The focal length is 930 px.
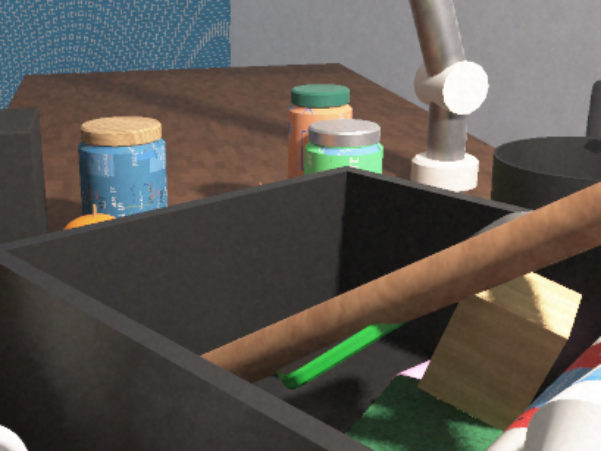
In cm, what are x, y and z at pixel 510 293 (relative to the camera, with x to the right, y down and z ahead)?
(10.5, 3.4, 48.5)

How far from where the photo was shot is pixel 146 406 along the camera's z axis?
1.330 ft

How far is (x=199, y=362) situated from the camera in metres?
0.382

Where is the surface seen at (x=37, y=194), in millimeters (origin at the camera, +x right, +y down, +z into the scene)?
(-241, -29, 840)

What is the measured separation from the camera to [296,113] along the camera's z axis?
0.913m

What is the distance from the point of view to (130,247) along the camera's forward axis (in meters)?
0.575

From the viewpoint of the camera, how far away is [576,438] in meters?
0.307

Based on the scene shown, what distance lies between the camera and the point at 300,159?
92.2 centimetres

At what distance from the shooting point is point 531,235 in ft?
1.386

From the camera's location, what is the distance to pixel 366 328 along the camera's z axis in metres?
0.460

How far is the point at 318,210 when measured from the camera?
68.4 cm

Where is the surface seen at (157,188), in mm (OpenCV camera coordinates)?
(-136, -35, 885)
